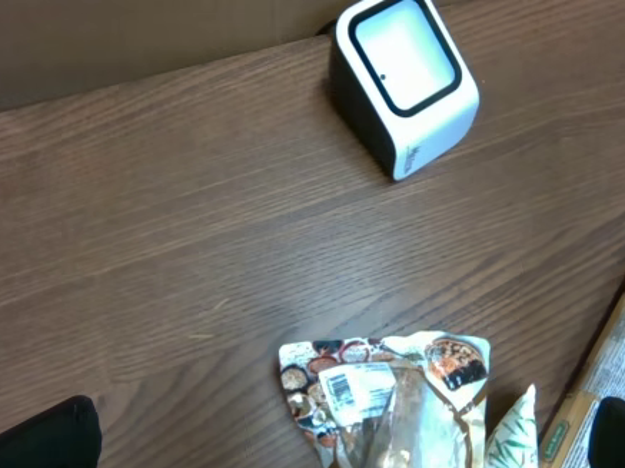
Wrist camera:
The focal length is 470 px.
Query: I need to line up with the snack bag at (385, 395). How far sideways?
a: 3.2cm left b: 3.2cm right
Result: b
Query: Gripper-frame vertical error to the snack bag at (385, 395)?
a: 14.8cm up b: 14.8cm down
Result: b
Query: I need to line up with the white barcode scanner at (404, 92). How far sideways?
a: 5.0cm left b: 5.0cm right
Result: b
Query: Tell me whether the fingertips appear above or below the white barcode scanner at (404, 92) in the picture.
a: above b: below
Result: b
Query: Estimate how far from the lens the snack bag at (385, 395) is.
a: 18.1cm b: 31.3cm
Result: b
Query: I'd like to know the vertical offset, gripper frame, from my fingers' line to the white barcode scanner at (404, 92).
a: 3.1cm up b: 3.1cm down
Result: a
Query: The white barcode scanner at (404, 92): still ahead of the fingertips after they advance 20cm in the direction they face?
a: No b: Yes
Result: b
